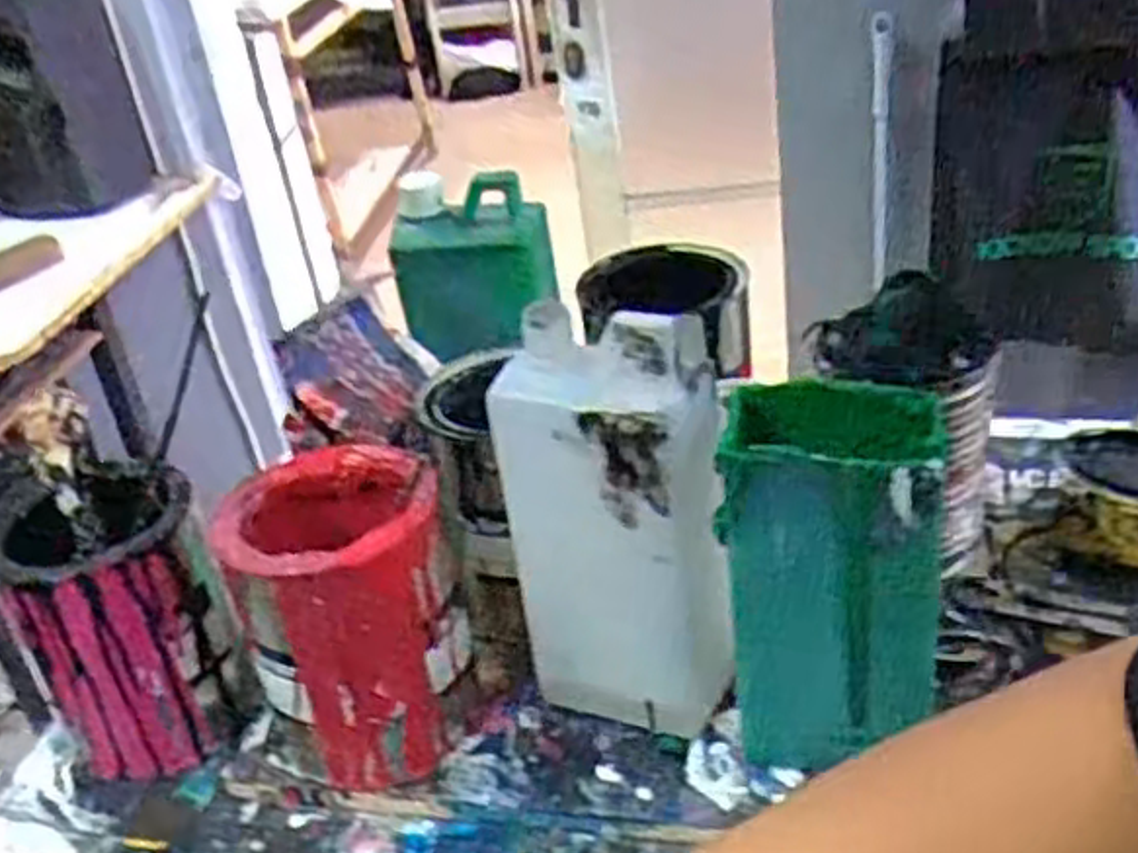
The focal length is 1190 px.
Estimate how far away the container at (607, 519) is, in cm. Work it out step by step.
Endpoints: (624, 312), (641, 729)
True size ≈ 20.4 cm
Apparent size = √((641 - 624)² + (729 - 312)²) = 417 px
Depth = focal length · true size / apparent size = 1190 · 20.4 / 417 = 58.2 cm
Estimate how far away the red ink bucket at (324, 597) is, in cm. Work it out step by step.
Endpoints: (308, 450), (386, 787)
True size ≈ 18.1 cm
Apparent size = √((386 - 308)² + (787 - 450)²) = 346 px
Depth = focal length · true size / apparent size = 1190 · 18.1 / 346 = 62.3 cm
